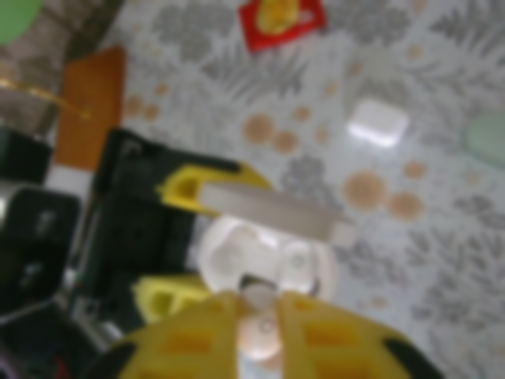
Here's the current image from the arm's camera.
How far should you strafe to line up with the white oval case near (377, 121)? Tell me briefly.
125 millimeters right to line up with the white oval case near (377, 121).

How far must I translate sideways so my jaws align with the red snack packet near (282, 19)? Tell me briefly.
I'd say 36 millimeters right.

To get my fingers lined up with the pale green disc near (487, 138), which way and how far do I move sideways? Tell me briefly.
Just about 207 millimeters right.

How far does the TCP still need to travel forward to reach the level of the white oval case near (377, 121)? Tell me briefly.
Still 241 millimeters.

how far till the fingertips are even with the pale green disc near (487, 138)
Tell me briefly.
Estimated 193 millimeters.

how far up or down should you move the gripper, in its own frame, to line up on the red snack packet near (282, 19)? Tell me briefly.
102 millimeters up in the wrist view.

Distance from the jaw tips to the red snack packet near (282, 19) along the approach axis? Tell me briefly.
Estimated 370 millimeters.

